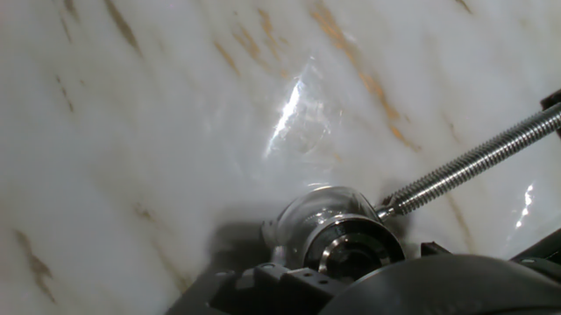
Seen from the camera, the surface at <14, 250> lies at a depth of 10.7 in.
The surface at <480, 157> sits 10.5 in from the camera.
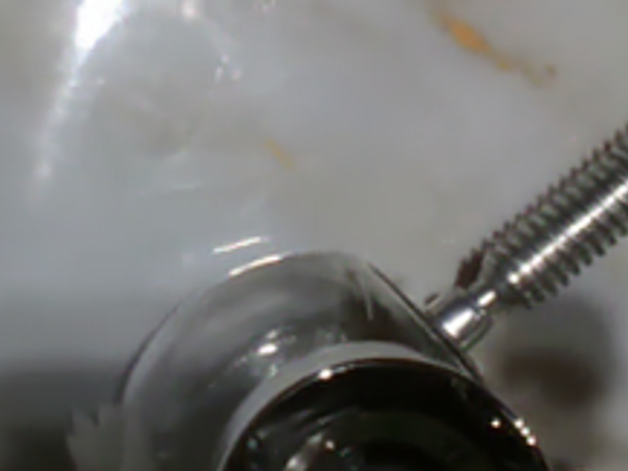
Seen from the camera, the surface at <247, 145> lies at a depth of 10.7 in.
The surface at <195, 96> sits 10.6 in from the camera.
